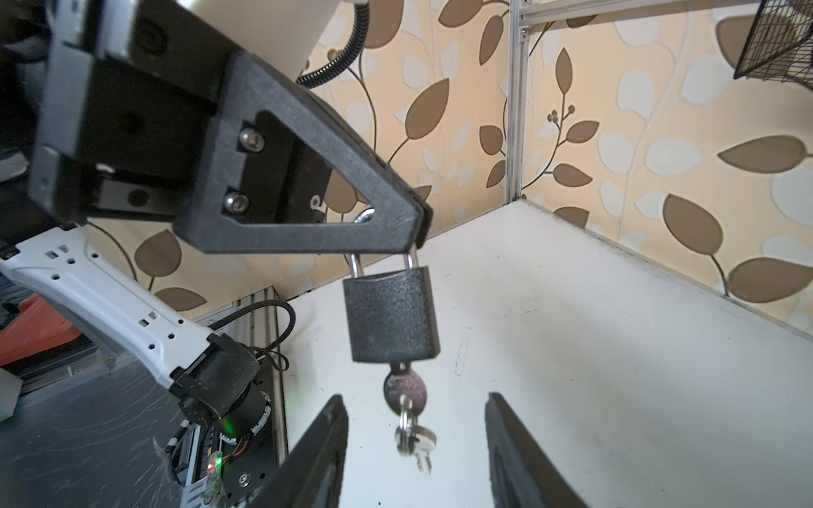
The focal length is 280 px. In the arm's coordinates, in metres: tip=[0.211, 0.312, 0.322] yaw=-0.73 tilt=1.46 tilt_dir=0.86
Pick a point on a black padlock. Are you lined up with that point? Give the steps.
Black padlock: at (389, 315)
Going straight down, the gripper lands at: (414, 413)
Error right in the image ≈ -0.004 m
Error up in the image ≈ 0.015 m
Image right, in the arm's axes = (cos(yaw), sin(yaw)) = (cos(-0.73), sin(-0.73)) = (0.745, -0.667)
Image up, in the arm's axes = (-sin(yaw), cos(yaw)) = (0.667, 0.745)
Move = error right · image right + error up · image up = -0.004 · (0.745, -0.667) + 0.015 · (0.667, 0.745) = (0.007, 0.014) m
Goal = tip + move = (0.211, 0.312) + (0.007, 0.014) = (0.218, 0.326) m
Length of the move = √(0.007² + 0.014²) = 0.016 m
Lined up (within 0.02 m)? 0.016 < 0.02, so yes
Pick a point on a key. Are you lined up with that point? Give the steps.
Key: at (404, 389)
Going straight down, the gripper lands at: (414, 413)
Error right in the image ≈ -0.003 m
Error up in the image ≈ 0.006 m
Image right, in the arm's axes = (cos(yaw), sin(yaw)) = (cos(-0.73), sin(-0.73)) = (0.745, -0.667)
Image up, in the arm's axes = (-sin(yaw), cos(yaw)) = (0.667, 0.745)
Move = error right · image right + error up · image up = -0.003 · (0.745, -0.667) + 0.006 · (0.667, 0.745) = (0.002, 0.006) m
Goal = tip + move = (0.211, 0.312) + (0.002, 0.006) = (0.213, 0.318) m
Length of the move = √(0.002² + 0.006²) = 0.006 m
Lined up (within 0.02 m)? 0.006 < 0.02, so yes
